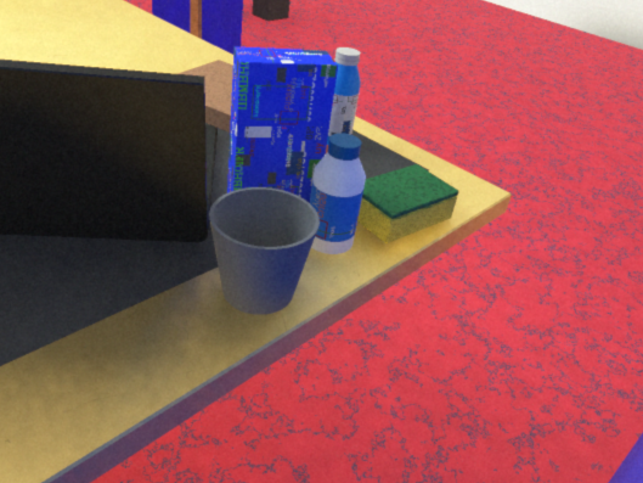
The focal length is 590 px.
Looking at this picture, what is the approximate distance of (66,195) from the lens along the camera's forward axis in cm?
49.3

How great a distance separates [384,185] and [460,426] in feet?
2.837

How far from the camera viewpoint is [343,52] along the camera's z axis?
28.34 inches

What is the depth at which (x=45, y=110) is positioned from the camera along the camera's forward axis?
15.53 inches

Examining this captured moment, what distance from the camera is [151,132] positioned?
0.420m

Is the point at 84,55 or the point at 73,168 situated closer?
the point at 73,168

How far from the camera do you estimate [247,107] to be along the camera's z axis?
20.86 inches

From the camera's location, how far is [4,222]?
53.0 cm

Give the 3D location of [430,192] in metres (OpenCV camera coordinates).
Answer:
(0.119, -0.053, 0.639)

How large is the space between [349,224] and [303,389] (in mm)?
854

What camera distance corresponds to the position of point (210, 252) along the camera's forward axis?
0.567 metres

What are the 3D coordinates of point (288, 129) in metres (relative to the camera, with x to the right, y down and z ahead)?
(-0.031, -0.106, 0.554)

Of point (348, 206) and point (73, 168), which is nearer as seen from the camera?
point (73, 168)

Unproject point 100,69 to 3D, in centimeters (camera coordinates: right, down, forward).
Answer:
(-14.0, -10.8, 36.9)

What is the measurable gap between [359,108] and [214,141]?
206.2 cm

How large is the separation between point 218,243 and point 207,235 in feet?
0.348

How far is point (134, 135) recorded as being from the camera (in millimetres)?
423

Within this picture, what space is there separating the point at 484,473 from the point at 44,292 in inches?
40.55

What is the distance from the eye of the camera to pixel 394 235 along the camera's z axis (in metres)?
0.615

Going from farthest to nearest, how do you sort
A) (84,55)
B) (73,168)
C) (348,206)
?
1. (84,55)
2. (348,206)
3. (73,168)

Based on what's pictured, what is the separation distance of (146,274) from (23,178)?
0.129 metres

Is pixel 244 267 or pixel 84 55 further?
pixel 84 55

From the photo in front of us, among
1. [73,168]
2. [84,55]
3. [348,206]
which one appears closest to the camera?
[73,168]
